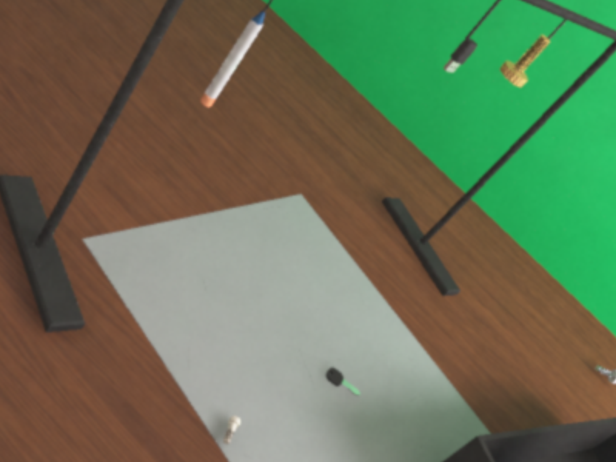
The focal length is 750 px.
Determine whether point <364, 5> is positioned at a distance of less than 90 inches from the camera. Answer yes or no.
Yes.
In this picture, how far from the camera is the pen @ <233, 59>? A rough figure will do. Don't use digits.
Twenty-two inches.
Which sits in front relative to the camera, point <507, 450> or point <40, 237>?
Point <40, 237>.
